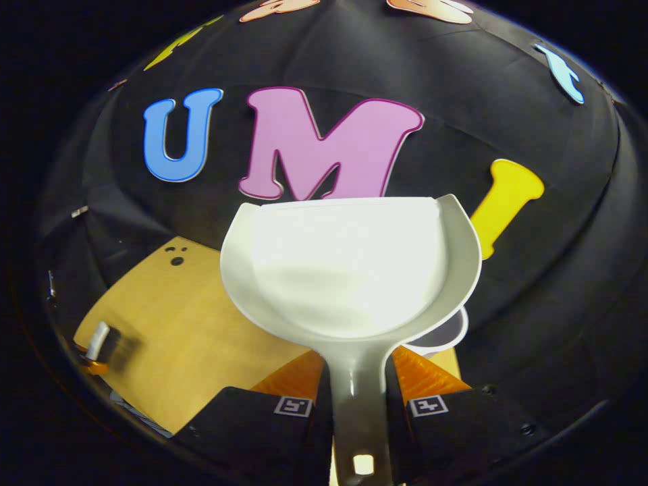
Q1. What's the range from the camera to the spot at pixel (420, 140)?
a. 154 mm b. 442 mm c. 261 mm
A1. c

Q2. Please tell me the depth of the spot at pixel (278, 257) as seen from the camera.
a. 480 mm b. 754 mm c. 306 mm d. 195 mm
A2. d

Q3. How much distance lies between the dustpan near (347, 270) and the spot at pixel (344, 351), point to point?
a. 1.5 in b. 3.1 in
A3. b

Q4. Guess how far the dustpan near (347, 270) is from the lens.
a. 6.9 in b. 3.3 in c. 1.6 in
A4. a

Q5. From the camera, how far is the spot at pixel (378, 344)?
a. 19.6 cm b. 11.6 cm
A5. b

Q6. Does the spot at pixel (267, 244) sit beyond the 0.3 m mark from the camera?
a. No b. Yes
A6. a

